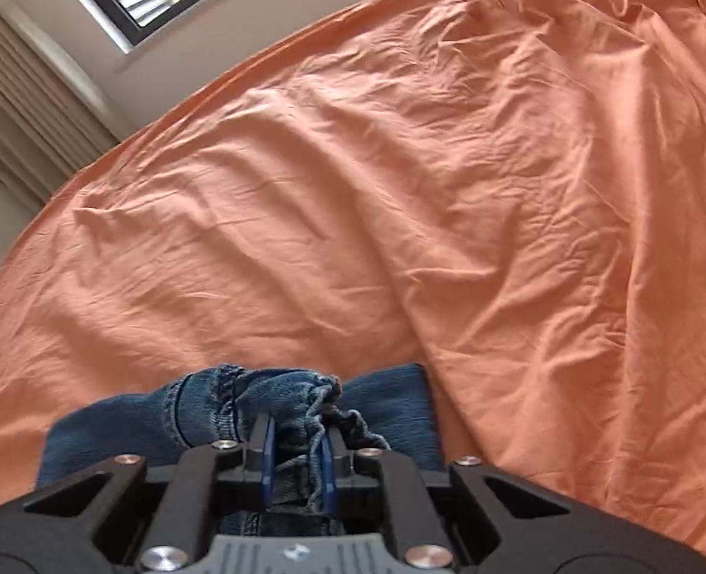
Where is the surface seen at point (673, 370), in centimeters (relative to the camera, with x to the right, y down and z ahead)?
(17.3, 4.0, 19.3)

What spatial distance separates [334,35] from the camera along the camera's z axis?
0.652 m

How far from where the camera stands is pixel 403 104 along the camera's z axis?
1.463 ft

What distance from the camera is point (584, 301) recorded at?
24.4 centimetres

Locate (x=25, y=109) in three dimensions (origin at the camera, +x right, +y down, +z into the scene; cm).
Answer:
(-107.6, -63.7, 114.1)

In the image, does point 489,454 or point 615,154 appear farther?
point 615,154

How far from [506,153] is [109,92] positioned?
1477mm

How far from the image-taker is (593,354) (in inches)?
8.72

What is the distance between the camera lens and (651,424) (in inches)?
7.12

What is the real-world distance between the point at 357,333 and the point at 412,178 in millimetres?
146

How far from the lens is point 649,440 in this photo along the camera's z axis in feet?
0.579

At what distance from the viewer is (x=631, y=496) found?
0.164 metres

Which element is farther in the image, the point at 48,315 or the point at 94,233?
the point at 94,233

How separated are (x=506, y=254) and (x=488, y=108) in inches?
7.02

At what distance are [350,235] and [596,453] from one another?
0.242 m

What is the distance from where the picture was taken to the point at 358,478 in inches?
3.63

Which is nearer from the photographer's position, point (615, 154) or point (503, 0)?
point (615, 154)

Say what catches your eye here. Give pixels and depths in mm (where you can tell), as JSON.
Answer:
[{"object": "gathered denim waistband", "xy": [303, 397]}, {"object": "rumpled orange sheet", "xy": [423, 187], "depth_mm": 355}, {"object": "pants", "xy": [93, 433]}]
